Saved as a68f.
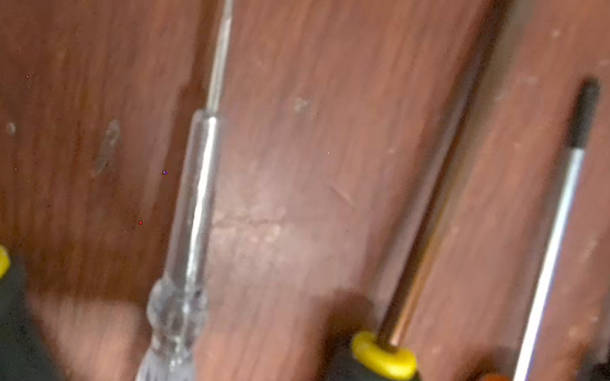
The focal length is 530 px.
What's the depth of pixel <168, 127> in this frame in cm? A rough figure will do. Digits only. 10
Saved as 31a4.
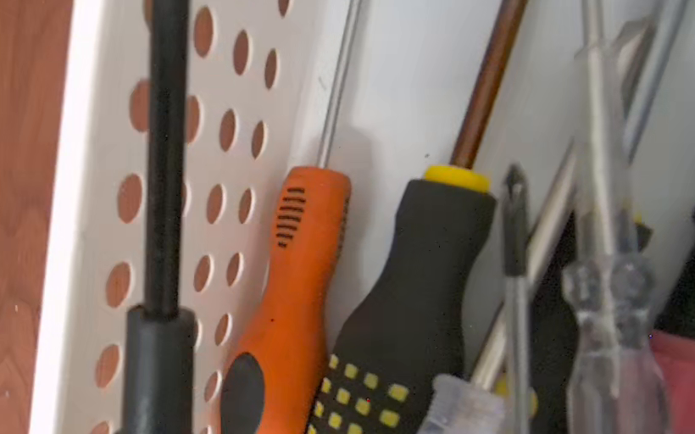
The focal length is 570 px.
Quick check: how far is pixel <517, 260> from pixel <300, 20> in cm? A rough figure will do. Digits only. 7
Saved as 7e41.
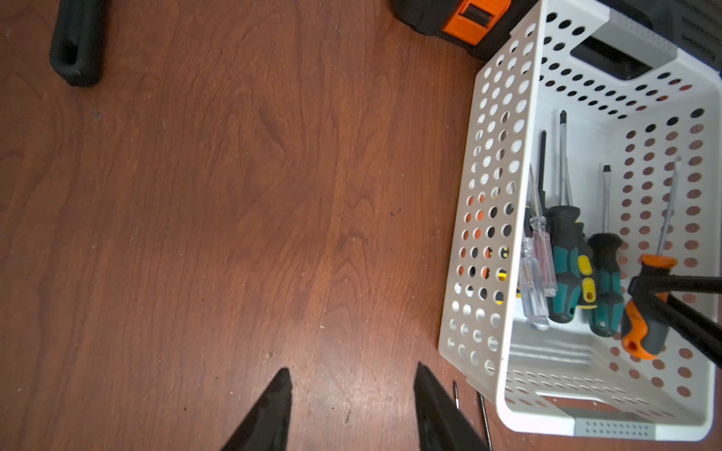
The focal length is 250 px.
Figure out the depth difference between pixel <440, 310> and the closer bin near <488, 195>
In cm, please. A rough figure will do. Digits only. 4
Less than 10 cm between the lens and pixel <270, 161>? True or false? False.
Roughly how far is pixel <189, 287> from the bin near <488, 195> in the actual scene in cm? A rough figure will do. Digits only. 25
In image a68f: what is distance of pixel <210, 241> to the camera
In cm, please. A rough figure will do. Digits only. 12
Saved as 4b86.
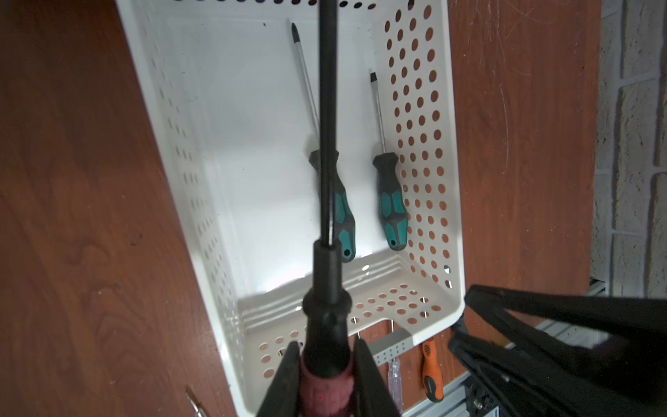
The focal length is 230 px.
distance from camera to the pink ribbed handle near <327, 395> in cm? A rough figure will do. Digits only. 7
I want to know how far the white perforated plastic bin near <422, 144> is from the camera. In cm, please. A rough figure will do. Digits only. 22
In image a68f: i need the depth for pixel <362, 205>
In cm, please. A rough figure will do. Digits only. 13
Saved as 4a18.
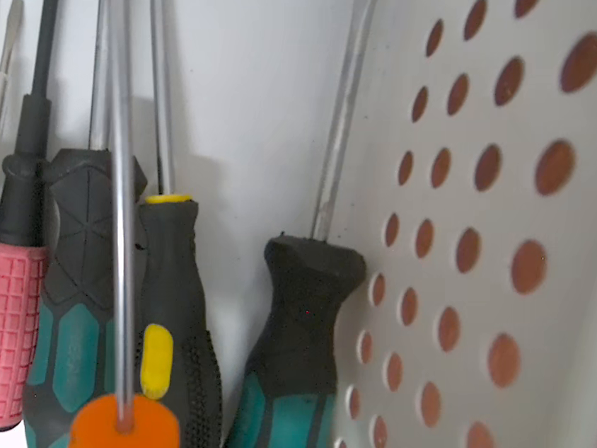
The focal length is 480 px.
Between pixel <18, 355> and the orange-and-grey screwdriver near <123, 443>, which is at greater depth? pixel <18, 355>
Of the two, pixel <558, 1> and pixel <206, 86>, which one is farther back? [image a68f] pixel <558, 1>
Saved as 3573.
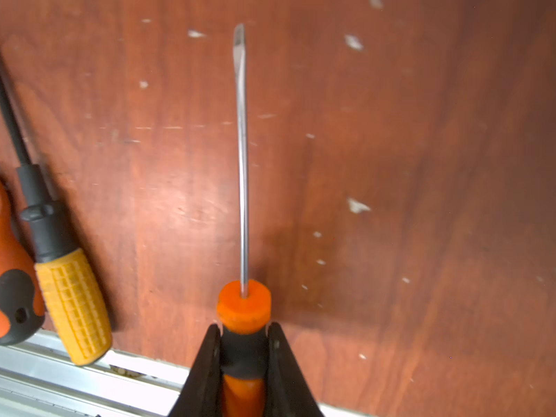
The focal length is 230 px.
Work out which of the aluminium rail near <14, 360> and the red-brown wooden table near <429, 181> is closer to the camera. red-brown wooden table
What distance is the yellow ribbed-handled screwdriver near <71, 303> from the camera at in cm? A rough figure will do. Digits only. 10
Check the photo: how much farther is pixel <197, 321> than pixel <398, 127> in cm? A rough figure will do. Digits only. 3
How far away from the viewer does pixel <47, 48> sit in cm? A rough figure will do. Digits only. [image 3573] 8
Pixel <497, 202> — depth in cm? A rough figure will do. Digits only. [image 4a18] 10
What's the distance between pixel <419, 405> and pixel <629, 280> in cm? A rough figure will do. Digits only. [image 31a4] 4
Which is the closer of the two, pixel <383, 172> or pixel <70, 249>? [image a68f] pixel <70, 249>
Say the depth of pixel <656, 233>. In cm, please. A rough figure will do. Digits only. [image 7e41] 25
